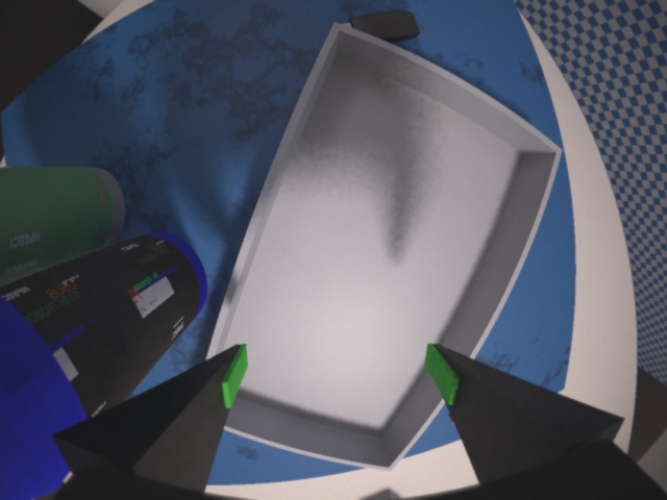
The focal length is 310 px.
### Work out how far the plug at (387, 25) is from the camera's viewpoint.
15.0 centimetres

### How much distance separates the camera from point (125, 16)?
14.1 centimetres

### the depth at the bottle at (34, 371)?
4.8 centimetres

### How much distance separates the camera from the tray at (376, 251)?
18.6 centimetres

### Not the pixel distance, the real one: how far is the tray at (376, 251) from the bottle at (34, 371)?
17.5 centimetres

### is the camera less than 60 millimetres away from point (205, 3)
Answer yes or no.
No

